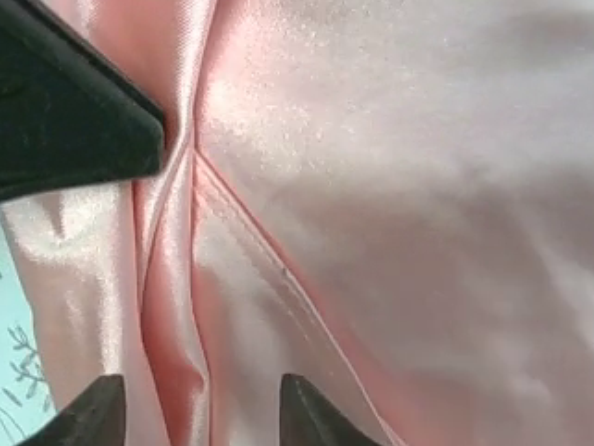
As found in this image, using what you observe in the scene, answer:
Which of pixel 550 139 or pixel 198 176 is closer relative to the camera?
pixel 550 139

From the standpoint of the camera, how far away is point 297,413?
0.396ft

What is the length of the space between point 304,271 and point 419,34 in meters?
0.06

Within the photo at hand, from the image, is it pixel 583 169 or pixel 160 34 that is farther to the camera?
pixel 160 34

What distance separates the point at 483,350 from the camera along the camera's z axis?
15.6cm

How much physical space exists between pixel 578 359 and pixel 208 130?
0.09 m

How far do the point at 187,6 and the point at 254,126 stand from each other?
1.19 inches

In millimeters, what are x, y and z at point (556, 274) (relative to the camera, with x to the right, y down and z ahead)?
(51, 11, 150)

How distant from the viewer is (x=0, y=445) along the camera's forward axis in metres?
0.21

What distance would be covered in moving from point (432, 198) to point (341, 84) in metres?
0.03

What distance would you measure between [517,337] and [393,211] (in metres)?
0.04

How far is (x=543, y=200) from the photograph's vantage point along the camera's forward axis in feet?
0.49

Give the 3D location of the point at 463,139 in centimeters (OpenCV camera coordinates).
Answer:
(3.3, -1.6, 15.4)

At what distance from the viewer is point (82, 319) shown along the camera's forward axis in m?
0.18

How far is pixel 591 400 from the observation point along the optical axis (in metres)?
0.15

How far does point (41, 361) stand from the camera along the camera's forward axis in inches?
7.53

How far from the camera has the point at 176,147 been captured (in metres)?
0.17

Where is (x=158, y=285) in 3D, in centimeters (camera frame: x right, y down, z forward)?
(-3.4, 1.5, 17.7)

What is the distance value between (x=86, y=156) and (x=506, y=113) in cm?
8.5

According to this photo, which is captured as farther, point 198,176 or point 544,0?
point 198,176

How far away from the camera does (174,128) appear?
17.1 centimetres
